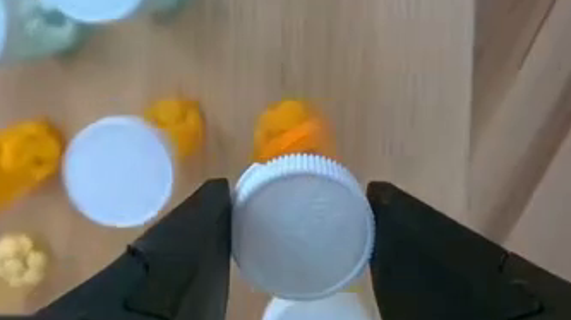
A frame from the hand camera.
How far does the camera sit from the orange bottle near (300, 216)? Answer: The camera sees the orange bottle near (300, 216) at a depth of 3.8 in.
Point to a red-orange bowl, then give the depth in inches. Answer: I'd need a view that shows the red-orange bowl, and this one doesn't.
